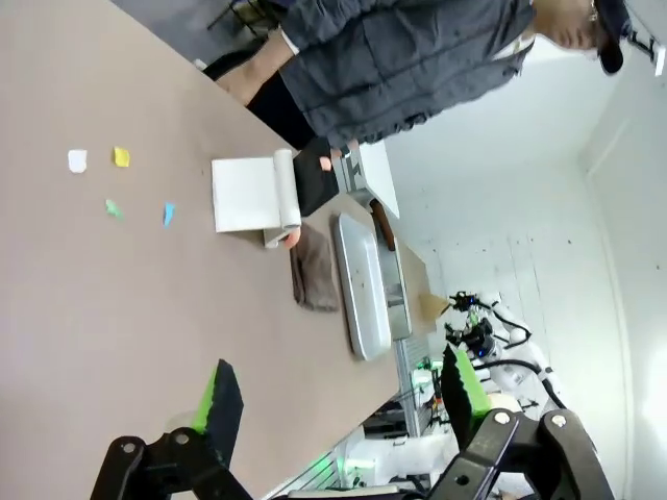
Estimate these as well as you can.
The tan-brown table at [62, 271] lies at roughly 9.8 in from the camera.
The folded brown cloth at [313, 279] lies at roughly 26.9 in from the camera.
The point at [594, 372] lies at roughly 132.7 in from the camera.
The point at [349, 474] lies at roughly 37.6 in from the camera.
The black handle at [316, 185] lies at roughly 18.5 in from the camera.
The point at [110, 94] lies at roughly 12.4 in from the camera.
